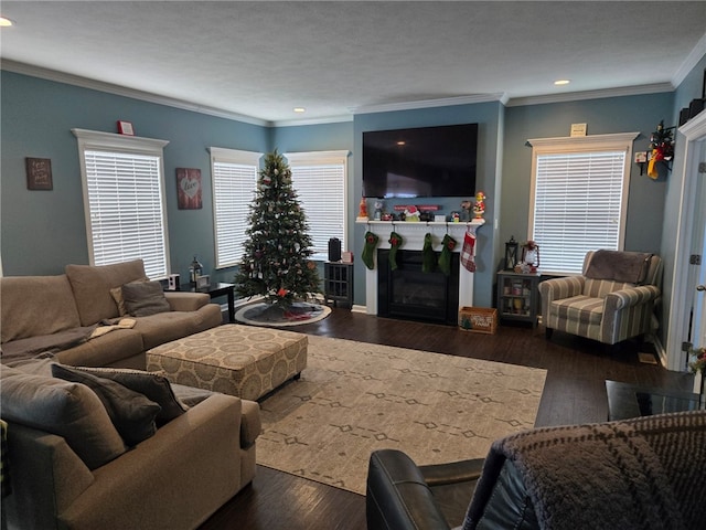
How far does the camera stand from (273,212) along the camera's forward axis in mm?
5789

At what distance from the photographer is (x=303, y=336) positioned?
12.4 ft

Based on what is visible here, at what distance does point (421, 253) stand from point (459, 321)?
986 mm

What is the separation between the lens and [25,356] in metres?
3.18

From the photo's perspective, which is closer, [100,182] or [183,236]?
[100,182]

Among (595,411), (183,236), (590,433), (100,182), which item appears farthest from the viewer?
(183,236)

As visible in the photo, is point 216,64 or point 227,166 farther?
point 227,166

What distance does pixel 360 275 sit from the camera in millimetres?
6266

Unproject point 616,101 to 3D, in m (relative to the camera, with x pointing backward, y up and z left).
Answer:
(-5.03, 1.84, -2.96)

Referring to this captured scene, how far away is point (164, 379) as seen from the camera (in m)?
1.97

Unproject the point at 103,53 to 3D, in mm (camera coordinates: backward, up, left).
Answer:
(-3625, 1714, 2028)

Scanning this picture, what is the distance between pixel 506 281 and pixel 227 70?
153 inches

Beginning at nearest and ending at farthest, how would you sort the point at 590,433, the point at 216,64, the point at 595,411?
the point at 590,433 → the point at 595,411 → the point at 216,64

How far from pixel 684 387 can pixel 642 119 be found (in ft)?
9.57

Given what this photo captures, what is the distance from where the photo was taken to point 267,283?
5820 millimetres

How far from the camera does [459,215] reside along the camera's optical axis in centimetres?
550

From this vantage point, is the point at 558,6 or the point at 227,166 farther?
the point at 227,166

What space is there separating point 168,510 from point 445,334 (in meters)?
3.87

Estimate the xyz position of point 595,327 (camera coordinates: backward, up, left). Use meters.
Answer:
(-4.46, -0.62, -2.42)

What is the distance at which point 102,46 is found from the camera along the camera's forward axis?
3.46m

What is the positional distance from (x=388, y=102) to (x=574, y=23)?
9.07 ft

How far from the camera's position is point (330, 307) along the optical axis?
6.51 meters

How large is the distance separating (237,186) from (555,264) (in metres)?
4.56
